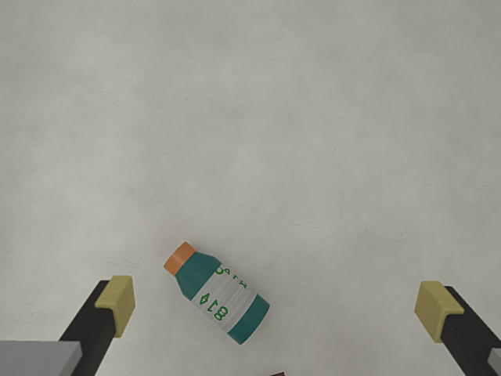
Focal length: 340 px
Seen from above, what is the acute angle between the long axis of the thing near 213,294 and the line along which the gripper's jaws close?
39 degrees
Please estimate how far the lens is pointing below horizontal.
81 degrees
